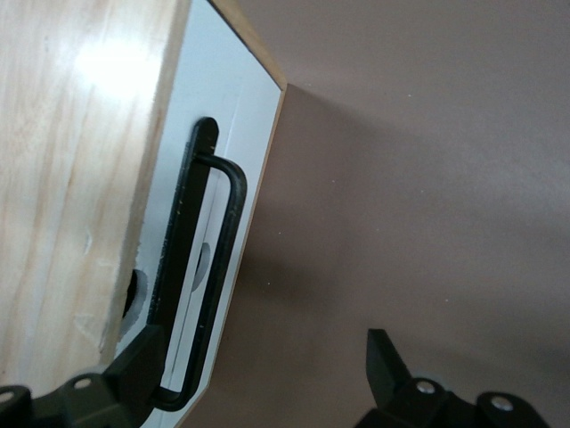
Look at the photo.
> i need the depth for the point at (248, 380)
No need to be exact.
39 centimeters
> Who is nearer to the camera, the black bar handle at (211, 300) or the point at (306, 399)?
the black bar handle at (211, 300)
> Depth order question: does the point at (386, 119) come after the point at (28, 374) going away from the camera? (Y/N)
Y
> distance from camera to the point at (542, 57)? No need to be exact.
30 centimeters
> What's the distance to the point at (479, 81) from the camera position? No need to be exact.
31 centimeters
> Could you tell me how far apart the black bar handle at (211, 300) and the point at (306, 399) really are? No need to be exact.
23 centimeters
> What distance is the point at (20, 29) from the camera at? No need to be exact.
16 centimeters
